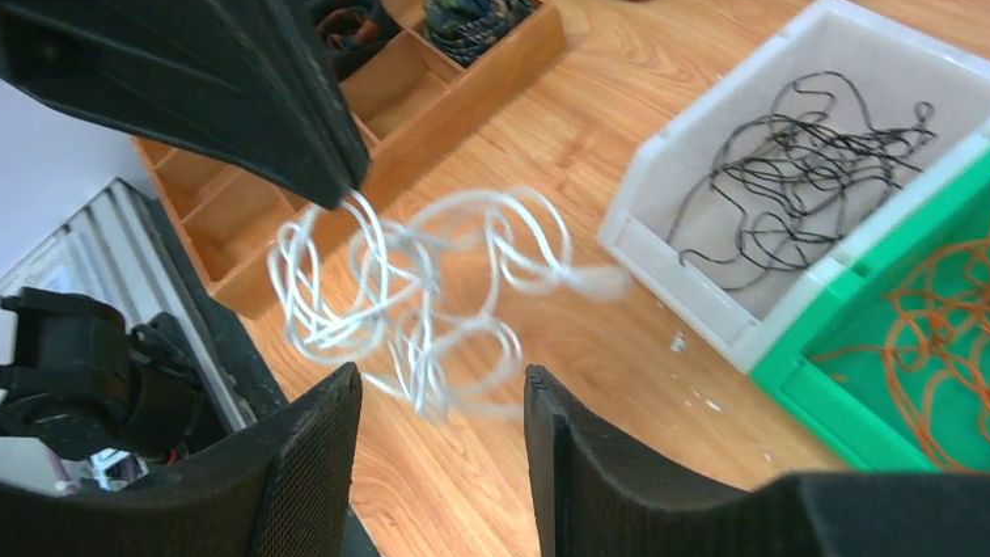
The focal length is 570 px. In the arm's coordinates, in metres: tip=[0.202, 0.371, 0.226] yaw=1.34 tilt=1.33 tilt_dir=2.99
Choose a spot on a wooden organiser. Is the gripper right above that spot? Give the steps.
Wooden organiser: pixel (435, 115)
Going straight down, the gripper lands at: (567, 490)
Offset right in the image ≈ -0.074 m
Offset up in the image ≈ 0.272 m
Image right, in the arm's axes = (cos(yaw), sin(yaw)) = (cos(1.34), sin(1.34)) = (0.229, 0.973)
Image up, in the arm's axes = (-sin(yaw), cos(yaw)) = (-0.973, 0.229)
Move = offset right × image right + offset up × image up = -0.074 × (0.229, 0.973) + 0.272 × (-0.973, 0.229) = (-0.282, -0.010) m
Goal = tip + move = (0.202, 0.371) + (-0.282, -0.010) = (-0.080, 0.361) m
Length of the move = √((-0.282)² + (-0.010)²) = 0.282 m
Lined up (within 0.02 m)? 0.282 ≥ 0.02, so no
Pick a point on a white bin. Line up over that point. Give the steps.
White bin: pixel (905, 70)
Going straight down, the gripper lands at: (567, 490)
Offset right in the image ≈ 0.205 m
Offset up in the image ≈ 0.195 m
Image right, in the arm's axes = (cos(yaw), sin(yaw)) = (cos(1.34), sin(1.34)) = (0.229, 0.973)
Image up, in the arm's axes = (-sin(yaw), cos(yaw)) = (-0.973, 0.229)
Move = offset right × image right + offset up × image up = 0.205 × (0.229, 0.973) + 0.195 × (-0.973, 0.229) = (-0.143, 0.244) m
Goal = tip + move = (0.202, 0.371) + (-0.143, 0.244) = (0.059, 0.615) m
Length of the move = √((-0.143)² + 0.244²) = 0.283 m
Lined up before the move (within 0.02 m)? 0.283 ≥ 0.02, so no
